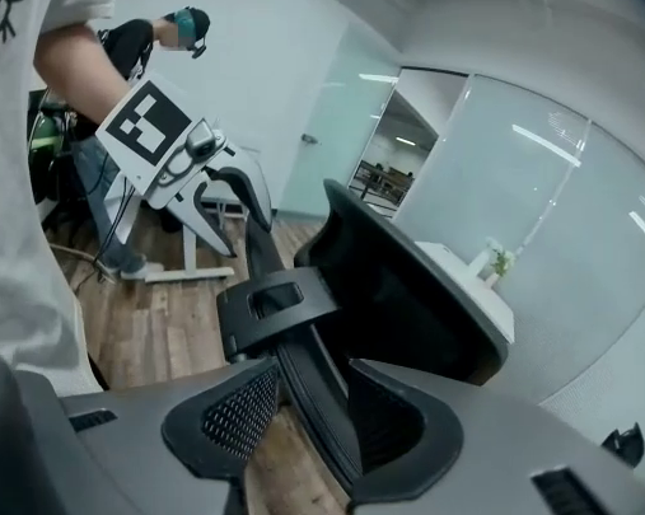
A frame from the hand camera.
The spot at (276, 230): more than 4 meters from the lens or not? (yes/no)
no
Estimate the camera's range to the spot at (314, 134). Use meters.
approx. 1.77 meters
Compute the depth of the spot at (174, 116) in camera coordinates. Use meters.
approx. 0.11 meters
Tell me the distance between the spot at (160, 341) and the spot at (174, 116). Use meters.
approx. 1.04 meters
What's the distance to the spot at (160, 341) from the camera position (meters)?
approx. 0.71 meters
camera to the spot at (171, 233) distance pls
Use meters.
approx. 1.28 meters
